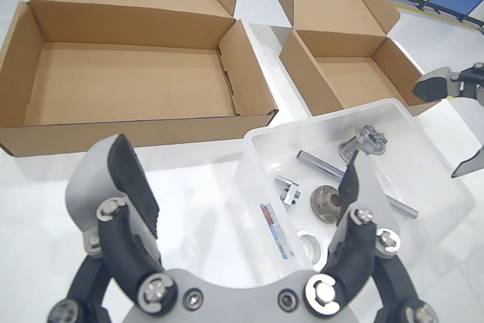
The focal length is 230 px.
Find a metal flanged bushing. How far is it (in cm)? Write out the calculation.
Position in the image: (326, 202)
Edges: (325, 185), (325, 222)
Size in the image = 222 - 185 = 37 px
Real size: about 5.2 cm
Distance = focal length * real size / size in the image = 230 * 5.2 / 37 = 32.3 cm
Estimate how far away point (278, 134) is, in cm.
27.8
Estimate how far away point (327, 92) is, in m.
0.377
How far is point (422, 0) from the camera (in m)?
2.537
